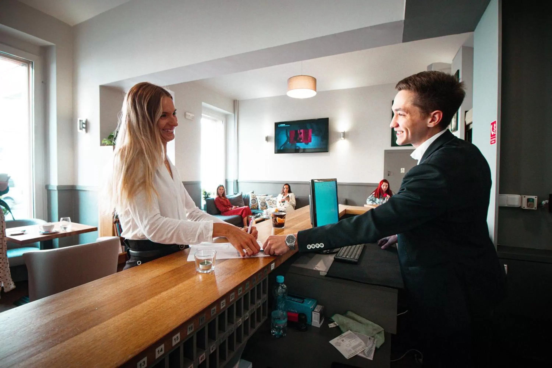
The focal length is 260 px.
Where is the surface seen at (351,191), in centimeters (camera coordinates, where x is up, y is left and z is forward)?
(-16, -173, 607)

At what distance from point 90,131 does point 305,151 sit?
4263 mm

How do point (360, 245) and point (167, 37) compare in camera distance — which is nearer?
point (360, 245)

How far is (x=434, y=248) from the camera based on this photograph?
96 cm

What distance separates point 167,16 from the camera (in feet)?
10.2

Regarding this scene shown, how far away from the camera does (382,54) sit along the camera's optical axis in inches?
168

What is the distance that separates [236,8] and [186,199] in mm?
2280

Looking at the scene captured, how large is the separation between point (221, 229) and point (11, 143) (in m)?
4.21

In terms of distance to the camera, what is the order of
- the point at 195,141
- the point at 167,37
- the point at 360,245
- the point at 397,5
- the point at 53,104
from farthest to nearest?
the point at 195,141 > the point at 53,104 > the point at 167,37 > the point at 397,5 > the point at 360,245

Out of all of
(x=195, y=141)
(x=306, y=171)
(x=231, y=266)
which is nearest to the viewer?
(x=231, y=266)

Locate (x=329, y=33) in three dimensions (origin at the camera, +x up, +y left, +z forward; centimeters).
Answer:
(135, -48, 237)

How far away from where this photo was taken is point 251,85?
5922 millimetres

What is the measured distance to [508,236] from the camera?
1731 millimetres

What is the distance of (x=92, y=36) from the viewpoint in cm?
376

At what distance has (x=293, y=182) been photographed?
21.7 ft

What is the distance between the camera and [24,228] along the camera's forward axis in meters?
2.66

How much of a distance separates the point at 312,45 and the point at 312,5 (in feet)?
1.08

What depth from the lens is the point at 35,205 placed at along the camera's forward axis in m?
3.81

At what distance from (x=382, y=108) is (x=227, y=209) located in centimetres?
401

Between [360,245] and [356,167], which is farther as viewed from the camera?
[356,167]

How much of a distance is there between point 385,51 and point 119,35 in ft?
12.6

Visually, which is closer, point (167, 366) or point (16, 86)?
point (167, 366)

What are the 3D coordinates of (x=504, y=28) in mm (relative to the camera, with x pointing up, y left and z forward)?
(1000, -1464, 1698)
